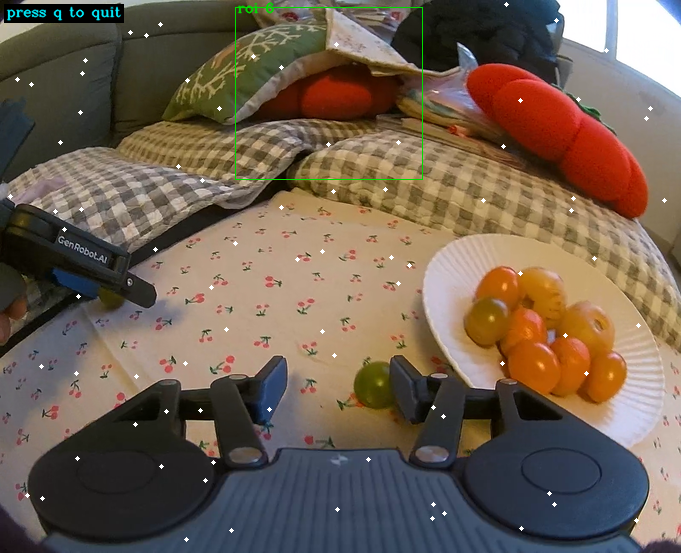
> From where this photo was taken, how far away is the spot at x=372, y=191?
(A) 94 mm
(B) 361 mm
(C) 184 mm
(B)
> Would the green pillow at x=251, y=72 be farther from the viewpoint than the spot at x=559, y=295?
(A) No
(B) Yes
(B)
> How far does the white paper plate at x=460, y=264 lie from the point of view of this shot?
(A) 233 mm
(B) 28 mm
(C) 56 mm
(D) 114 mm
(A)
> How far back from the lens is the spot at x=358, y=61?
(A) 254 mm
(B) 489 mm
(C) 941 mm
(B)
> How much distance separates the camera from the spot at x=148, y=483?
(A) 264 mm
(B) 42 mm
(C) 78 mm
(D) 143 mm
(B)
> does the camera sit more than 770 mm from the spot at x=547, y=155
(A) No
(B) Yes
(A)
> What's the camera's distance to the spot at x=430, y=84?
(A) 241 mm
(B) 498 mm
(B)
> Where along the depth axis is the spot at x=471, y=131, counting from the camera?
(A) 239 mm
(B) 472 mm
(B)
